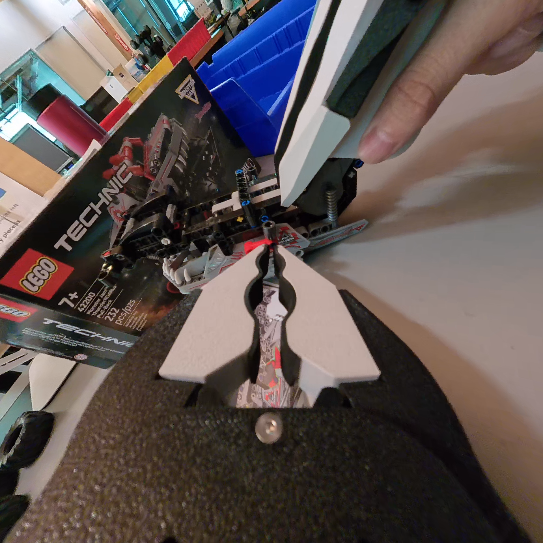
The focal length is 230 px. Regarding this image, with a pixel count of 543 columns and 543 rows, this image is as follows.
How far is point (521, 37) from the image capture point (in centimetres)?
8.5

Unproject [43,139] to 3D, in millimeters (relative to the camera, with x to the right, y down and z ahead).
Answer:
(-1797, -1040, 1793)

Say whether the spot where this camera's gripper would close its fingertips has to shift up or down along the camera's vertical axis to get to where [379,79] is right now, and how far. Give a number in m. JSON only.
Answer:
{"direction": "up", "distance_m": 0.063}

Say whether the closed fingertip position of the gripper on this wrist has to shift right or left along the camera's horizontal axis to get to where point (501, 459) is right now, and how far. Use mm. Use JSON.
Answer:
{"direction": "right", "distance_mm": 93}

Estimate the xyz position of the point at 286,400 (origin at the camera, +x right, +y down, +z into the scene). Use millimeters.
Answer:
(10, 83, 147)

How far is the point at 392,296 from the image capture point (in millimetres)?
146

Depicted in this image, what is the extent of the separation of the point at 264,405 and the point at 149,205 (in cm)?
16.4

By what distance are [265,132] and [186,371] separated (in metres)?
0.312

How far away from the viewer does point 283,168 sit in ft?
0.413

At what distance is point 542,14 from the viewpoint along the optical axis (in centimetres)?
7.9

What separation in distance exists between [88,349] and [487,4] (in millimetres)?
347

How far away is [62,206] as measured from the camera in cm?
17.6

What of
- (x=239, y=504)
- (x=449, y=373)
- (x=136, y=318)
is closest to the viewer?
(x=239, y=504)

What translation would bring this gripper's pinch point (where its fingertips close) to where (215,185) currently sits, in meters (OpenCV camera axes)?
(-0.067, -0.089, 0.120)

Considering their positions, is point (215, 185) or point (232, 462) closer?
point (232, 462)

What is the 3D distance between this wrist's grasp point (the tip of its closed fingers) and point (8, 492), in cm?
39.2

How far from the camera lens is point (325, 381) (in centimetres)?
6.4

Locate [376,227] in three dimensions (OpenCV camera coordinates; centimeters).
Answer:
(8.2, -3.4, 17.8)

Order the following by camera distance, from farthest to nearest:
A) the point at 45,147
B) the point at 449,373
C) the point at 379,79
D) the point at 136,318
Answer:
1. the point at 45,147
2. the point at 136,318
3. the point at 449,373
4. the point at 379,79

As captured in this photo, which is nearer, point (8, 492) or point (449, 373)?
point (449, 373)

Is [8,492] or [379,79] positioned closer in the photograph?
[379,79]

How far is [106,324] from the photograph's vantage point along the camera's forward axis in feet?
0.688

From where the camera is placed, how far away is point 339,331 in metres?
0.078

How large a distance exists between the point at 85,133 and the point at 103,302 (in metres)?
0.313

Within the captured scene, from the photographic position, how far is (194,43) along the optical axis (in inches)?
60.78

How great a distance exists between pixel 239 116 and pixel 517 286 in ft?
1.034

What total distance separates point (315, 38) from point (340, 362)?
14.1cm
